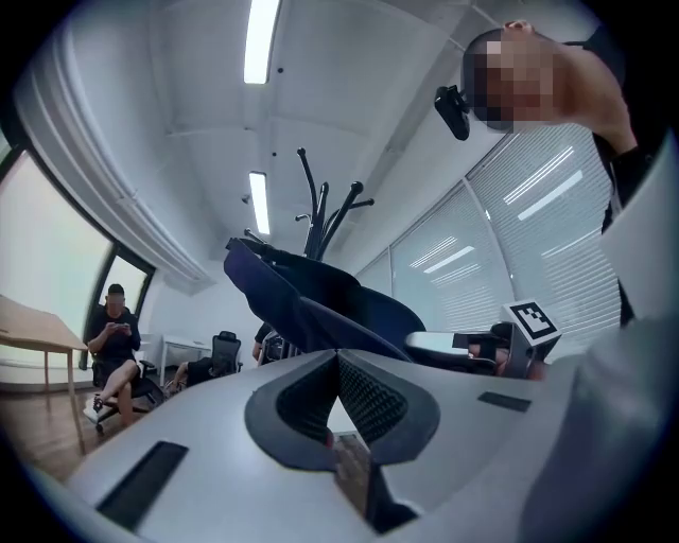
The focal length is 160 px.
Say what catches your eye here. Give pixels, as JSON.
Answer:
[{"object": "cap", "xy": [318, 302]}]

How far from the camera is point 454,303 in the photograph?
1.022 m

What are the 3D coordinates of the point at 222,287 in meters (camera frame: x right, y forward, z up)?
(-2.448, 2.969, -0.374)

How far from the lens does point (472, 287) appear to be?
898mm

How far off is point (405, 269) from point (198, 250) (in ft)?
12.043

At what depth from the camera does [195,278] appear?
2.685m

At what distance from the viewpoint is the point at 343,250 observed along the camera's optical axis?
3912 millimetres

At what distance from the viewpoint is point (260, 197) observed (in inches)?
75.18

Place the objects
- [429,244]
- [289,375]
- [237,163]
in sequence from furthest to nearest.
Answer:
[237,163], [429,244], [289,375]

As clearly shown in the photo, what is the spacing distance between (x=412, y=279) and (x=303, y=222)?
2.412 meters

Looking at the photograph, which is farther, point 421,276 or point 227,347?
point 227,347

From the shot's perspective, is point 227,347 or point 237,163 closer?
point 237,163

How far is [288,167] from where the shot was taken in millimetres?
2078

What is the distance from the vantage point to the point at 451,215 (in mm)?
1113

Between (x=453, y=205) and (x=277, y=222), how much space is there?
3005 mm

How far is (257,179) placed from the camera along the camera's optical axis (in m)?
1.649

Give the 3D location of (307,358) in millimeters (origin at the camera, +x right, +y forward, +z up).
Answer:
(-19, 92, -56)

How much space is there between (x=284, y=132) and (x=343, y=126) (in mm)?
740
